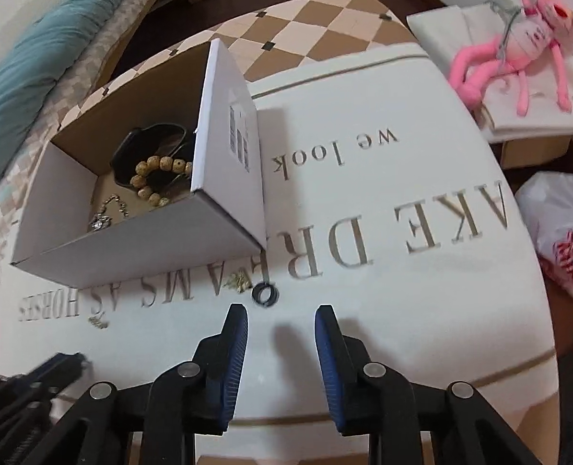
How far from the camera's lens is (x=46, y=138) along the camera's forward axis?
0.370 meters

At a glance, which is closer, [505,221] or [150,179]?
[505,221]

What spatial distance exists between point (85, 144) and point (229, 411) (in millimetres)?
245

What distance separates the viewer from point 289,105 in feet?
0.675

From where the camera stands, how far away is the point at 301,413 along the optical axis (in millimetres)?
128

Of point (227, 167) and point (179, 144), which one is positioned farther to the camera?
point (179, 144)

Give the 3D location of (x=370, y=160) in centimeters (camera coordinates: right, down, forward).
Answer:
(5.1, -4.4, 16.9)

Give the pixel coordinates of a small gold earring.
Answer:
[238, 280]

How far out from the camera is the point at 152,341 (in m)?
0.166

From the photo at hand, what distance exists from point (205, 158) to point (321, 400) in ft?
0.402

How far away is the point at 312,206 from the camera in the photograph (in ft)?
0.553

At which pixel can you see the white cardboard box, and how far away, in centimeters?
(148, 248), 14.4 centimeters

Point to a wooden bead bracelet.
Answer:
(158, 181)

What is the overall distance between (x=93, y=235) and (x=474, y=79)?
1.963 ft

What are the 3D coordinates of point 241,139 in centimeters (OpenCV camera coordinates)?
(-2.5, -5.1, 15.6)

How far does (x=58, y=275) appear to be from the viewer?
16.8cm

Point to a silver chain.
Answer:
(103, 220)

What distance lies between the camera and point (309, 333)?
143mm

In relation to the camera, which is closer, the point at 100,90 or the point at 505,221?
the point at 505,221

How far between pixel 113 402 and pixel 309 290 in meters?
0.110

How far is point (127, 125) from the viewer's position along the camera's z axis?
0.659 feet

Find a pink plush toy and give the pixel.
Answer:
[518, 52]
